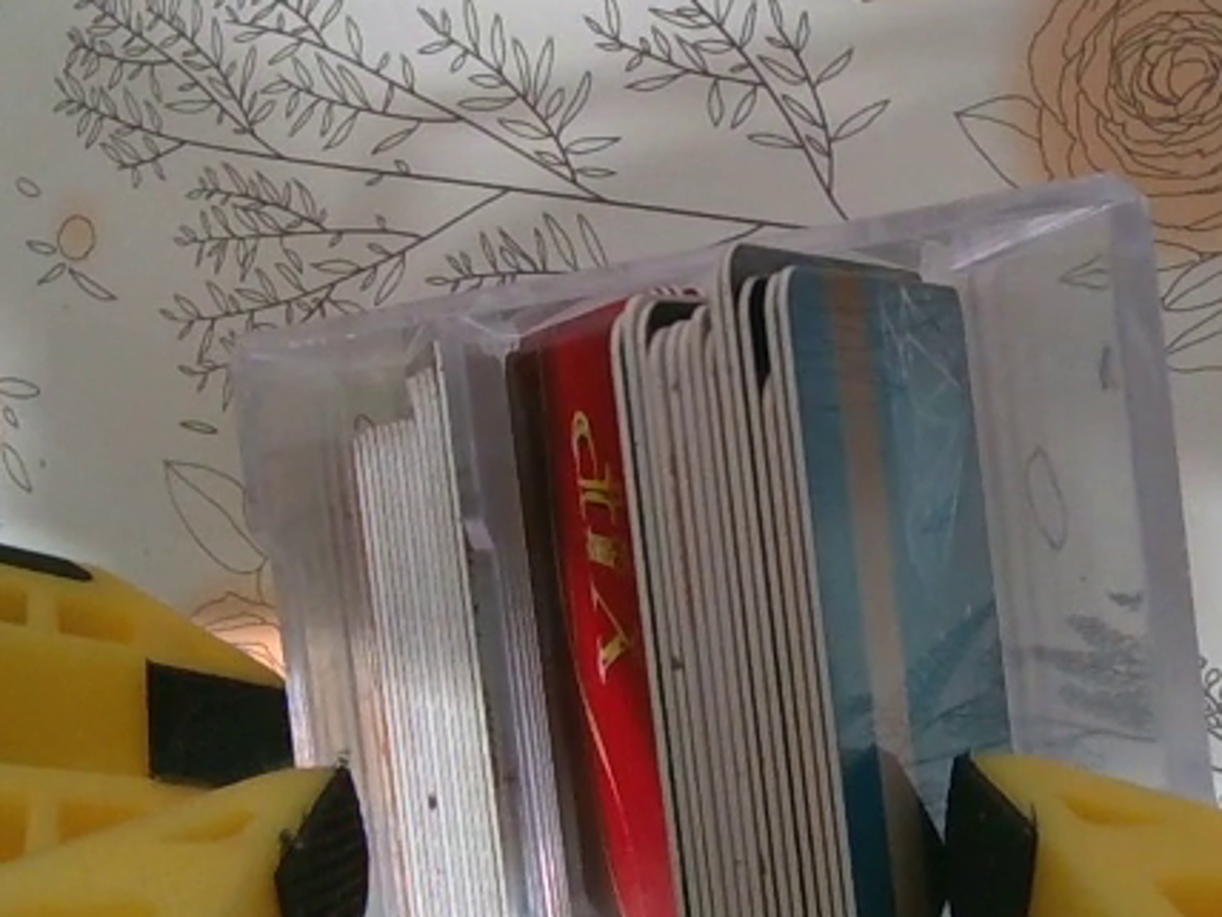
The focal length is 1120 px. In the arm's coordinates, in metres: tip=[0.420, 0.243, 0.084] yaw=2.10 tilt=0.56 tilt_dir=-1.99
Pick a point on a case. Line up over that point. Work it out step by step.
Case: at (1063, 447)
Spot straight below the gripper: (813, 642)
Gap right in the image ≈ 0.034 m
Gap up in the image ≈ 0.028 m
Image right, in the arm's axes = (cos(yaw), sin(yaw)) = (cos(2.10), sin(2.10)) = (-0.505, 0.863)
Image up, in the arm's axes = (-sin(yaw), cos(yaw)) = (-0.863, -0.505)
Move = gap right × image right + gap up × image up = 0.034 × (-0.505, 0.863) + 0.028 × (-0.863, -0.505) = (-0.041, 0.015) m
Target = tip + move = (0.420, 0.243) + (-0.041, 0.015) = (0.379, 0.258) m
Distance to move = √((-0.041)² + 0.015²) = 0.044 m
Lined up before the move (within 0.02 m)? 0.044 ≥ 0.02, so no
